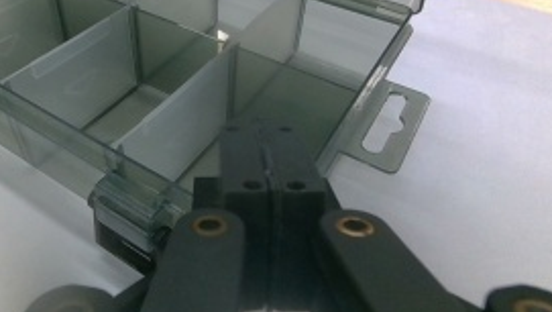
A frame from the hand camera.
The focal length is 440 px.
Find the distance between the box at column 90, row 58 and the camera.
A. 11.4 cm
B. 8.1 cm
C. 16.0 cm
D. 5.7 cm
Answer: C. 16.0 cm
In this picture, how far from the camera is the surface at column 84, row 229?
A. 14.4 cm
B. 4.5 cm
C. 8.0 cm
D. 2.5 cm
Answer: A. 14.4 cm
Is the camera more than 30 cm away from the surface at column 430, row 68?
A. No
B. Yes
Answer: A. No
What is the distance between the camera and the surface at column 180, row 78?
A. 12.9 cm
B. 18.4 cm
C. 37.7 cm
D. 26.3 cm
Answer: B. 18.4 cm
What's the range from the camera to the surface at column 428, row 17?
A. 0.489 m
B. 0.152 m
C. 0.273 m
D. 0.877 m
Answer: C. 0.273 m
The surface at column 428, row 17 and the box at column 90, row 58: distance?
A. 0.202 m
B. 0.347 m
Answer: A. 0.202 m
